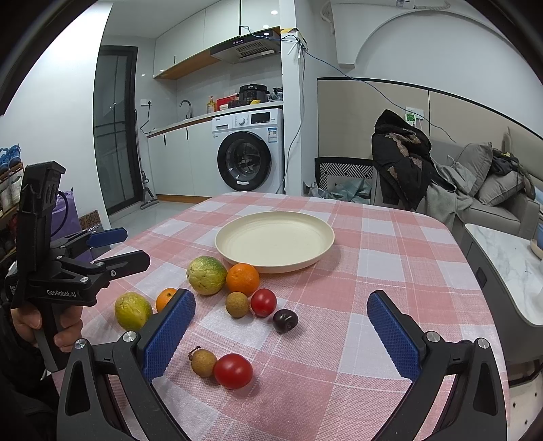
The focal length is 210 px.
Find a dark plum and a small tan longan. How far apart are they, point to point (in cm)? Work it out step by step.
Dark plum: pixel (285, 321), depth ≈ 19.2 cm
Small tan longan: pixel (204, 362), depth ≈ 14.2 cm
Offset across the image ≈ 7.2 cm
Depth offset = 19.2 - 14.2 = 5.0 cm
Straight-line distance = √(offset across the image² + depth offset²) = √(7.2² + 5.0²) = 8.8 cm
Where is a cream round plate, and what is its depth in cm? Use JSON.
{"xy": [275, 241], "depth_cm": 37.0}
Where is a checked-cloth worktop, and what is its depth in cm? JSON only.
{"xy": [390, 271], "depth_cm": 28.0}
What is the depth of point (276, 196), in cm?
63.5
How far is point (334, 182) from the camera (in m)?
2.181
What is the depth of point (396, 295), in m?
0.232
